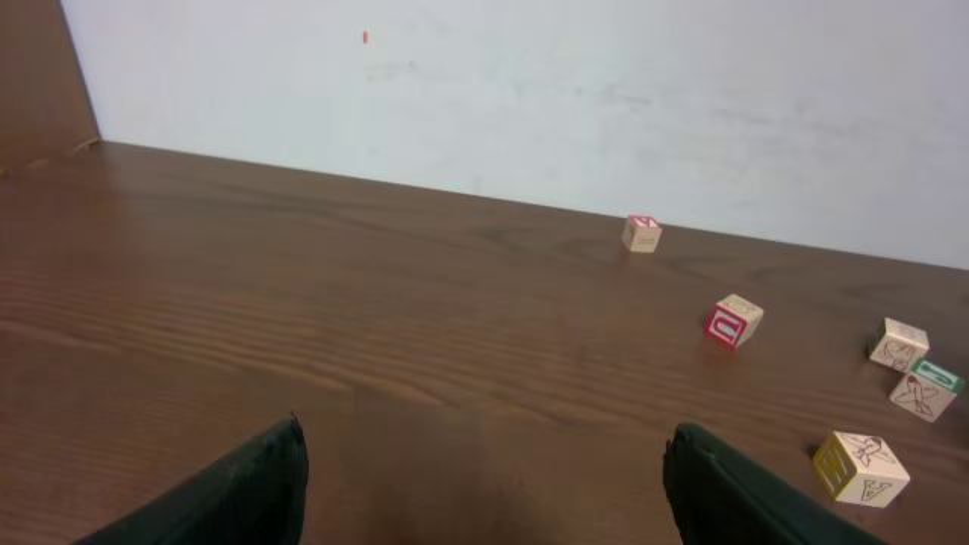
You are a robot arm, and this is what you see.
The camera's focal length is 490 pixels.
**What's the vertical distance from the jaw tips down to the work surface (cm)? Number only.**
16.8

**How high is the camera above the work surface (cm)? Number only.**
24.7

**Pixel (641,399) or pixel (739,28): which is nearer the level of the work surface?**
pixel (641,399)

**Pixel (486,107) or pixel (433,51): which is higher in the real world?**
pixel (433,51)

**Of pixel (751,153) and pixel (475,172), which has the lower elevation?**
pixel (475,172)

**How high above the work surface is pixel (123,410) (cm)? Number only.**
0.0

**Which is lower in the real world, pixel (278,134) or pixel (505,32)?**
pixel (278,134)

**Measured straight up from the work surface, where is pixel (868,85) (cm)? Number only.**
18.9

